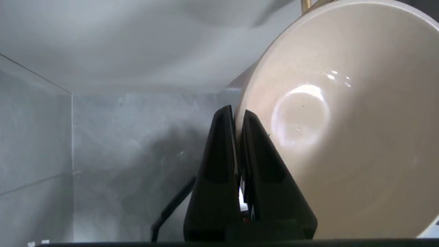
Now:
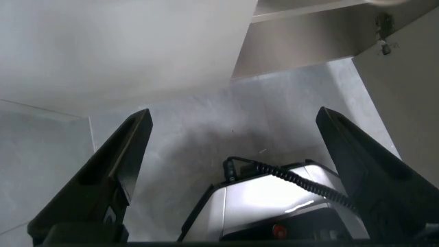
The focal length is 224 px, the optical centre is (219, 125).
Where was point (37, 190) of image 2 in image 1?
[23, 160]
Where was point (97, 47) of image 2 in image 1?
[145, 43]
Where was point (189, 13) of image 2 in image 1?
[233, 37]
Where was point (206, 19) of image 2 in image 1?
[240, 43]
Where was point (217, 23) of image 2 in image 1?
[246, 47]
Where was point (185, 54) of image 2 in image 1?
[206, 62]
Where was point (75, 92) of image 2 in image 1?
[89, 72]
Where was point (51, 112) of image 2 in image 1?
[48, 84]
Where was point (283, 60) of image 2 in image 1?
hidden
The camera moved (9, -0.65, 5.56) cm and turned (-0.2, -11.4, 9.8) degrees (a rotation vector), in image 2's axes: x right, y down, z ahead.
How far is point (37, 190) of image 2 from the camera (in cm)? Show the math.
Match in image 1: (23, 160)
Lens distortion: small
With the camera's turn undone = (23, 160) rotated by (0.2, 11.4, -9.8) degrees = (98, 180)
Shift in x = 98 - 37 = 61 px
Pixels from centre = 98 - 219 = -121 px
Depth = (focal length * move right - pixels from centre * move ahead) / shift = (224 * 9 - (-121) * 5.56) / 61 = (2016 - (-672.76)) / 61 = 2688.76 / 61 = 44.1 cm
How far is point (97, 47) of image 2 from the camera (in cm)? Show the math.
Match in image 1: (145, 43)
Lens distortion: small
With the camera's turn undone = (145, 43) rotated by (0.2, 11.4, -9.8) degrees = (180, 56)
Shift in x = 180 - 97 = 83 px
Pixels from centre = 180 - 219 = -39 px
Depth = (focal length * move right - pixels from centre * move ahead) / shift = (224 * 9 - (-39) * 5.56) / 83 = (2016 - (-216.84)) / 83 = 2232.84 / 83 = 26.9 cm
